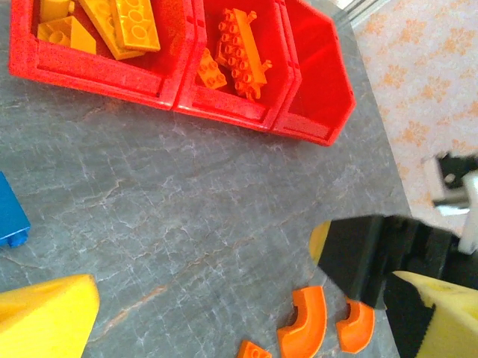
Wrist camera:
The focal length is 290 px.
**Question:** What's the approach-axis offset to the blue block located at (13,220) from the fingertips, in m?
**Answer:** 0.073 m

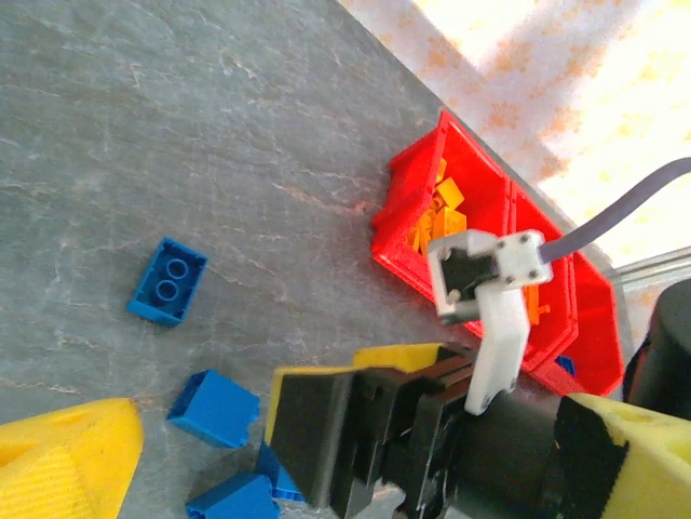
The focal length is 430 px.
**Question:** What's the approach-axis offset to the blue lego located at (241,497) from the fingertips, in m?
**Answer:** 0.088 m

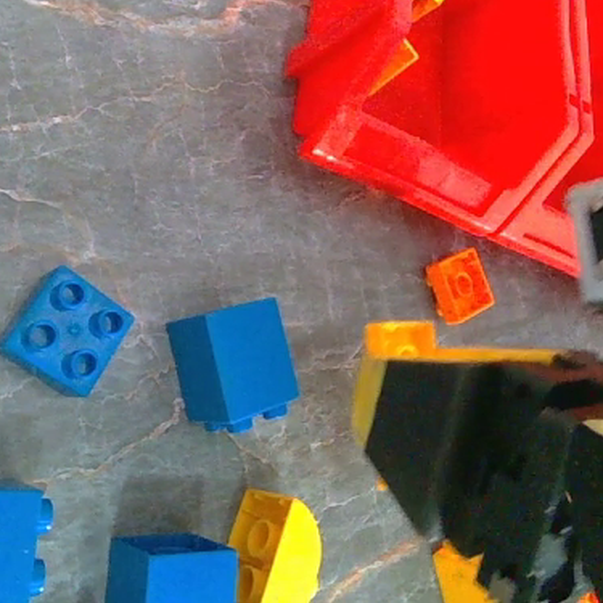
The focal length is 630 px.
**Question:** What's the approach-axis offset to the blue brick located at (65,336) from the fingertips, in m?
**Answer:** 0.098 m

